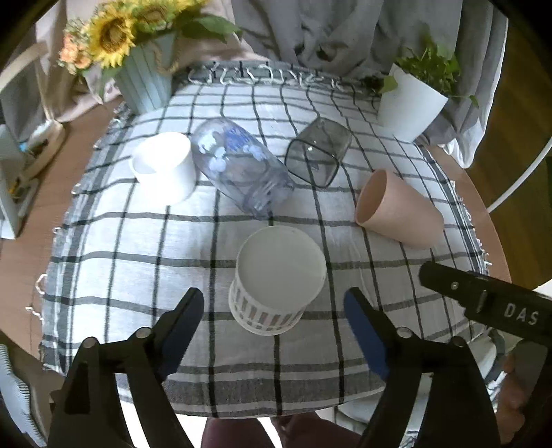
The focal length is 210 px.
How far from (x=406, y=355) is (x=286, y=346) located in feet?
0.454

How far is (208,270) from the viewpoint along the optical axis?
201mm

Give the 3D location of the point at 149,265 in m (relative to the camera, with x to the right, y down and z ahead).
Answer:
(-0.129, 0.033, 0.194)

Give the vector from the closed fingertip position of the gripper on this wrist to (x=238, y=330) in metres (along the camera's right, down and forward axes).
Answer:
(-0.032, 0.054, 0.047)

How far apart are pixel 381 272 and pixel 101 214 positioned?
35.7 cm

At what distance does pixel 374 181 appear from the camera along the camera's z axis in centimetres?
23.7

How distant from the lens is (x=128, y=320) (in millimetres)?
163

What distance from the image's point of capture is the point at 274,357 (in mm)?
169

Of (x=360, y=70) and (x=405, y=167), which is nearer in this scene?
(x=405, y=167)

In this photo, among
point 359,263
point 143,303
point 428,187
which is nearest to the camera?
point 143,303

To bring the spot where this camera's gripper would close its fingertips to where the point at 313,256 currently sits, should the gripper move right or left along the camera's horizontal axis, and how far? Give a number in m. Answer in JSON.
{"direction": "right", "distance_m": 0.023}

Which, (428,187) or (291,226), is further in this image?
(428,187)

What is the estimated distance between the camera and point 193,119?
31.5cm

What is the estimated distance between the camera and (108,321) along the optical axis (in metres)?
0.157

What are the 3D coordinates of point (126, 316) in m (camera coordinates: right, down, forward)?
(-0.147, 0.084, 0.164)

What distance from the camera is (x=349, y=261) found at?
22.4cm

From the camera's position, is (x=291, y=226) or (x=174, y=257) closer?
(x=174, y=257)

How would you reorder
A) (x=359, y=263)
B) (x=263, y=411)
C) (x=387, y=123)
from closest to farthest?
(x=263, y=411) < (x=359, y=263) < (x=387, y=123)

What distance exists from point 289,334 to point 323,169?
22.0 cm

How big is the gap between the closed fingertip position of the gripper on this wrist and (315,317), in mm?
86

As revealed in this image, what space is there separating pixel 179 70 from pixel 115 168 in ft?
1.018

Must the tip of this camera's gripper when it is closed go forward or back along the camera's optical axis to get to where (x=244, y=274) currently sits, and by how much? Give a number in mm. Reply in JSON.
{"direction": "back", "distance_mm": 19}

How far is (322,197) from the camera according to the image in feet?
0.859

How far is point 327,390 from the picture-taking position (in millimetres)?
156

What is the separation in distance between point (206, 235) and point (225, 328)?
0.098m

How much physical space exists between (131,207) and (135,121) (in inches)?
8.94

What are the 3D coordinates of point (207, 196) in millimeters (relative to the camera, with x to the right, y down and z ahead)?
(-79, -45, 241)
